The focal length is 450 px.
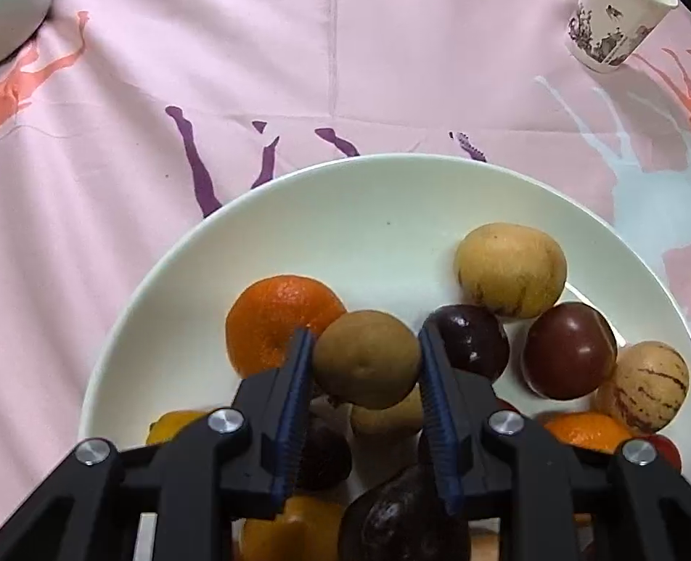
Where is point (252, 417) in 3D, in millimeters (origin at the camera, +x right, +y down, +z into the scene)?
(-20, 29, 90)

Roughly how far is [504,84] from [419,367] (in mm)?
221

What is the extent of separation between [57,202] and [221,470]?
0.618 ft

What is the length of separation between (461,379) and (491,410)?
0.040ft

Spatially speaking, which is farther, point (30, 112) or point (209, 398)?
point (30, 112)

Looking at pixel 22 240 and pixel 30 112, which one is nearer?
pixel 22 240

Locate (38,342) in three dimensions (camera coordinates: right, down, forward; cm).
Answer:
(-14.2, 3.4, 17.1)

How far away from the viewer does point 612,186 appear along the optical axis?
0.228m

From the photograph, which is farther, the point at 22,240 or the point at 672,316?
the point at 22,240

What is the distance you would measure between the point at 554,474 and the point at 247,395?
66mm

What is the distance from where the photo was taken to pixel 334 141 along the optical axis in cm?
22.8

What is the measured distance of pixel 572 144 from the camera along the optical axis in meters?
0.239

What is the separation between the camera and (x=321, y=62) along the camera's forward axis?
0.823ft

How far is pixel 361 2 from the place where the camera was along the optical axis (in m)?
0.275

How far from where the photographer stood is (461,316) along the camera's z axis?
6.32 inches

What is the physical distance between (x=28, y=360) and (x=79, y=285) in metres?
0.045

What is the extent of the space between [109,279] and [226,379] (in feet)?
0.246

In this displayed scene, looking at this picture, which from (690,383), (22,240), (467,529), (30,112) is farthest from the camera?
(30,112)

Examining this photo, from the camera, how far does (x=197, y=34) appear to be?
0.254 meters

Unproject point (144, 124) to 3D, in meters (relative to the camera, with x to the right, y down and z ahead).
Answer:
(-0.113, -0.083, 0.219)

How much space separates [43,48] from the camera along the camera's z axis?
0.246m

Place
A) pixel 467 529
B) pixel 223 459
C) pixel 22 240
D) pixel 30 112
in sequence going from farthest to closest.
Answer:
pixel 30 112, pixel 22 240, pixel 467 529, pixel 223 459

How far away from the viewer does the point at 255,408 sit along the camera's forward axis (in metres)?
0.092
